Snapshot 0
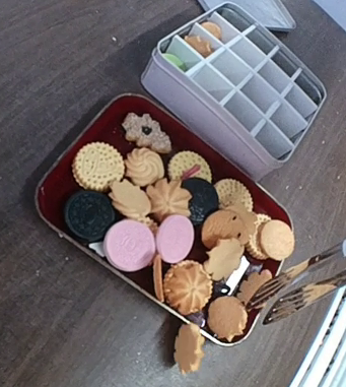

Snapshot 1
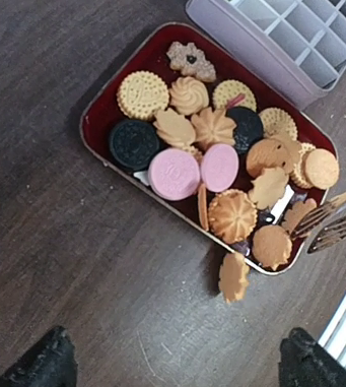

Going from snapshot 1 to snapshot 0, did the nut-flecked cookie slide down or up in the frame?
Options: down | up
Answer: down
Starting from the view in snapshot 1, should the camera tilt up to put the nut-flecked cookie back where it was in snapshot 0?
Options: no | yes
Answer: yes
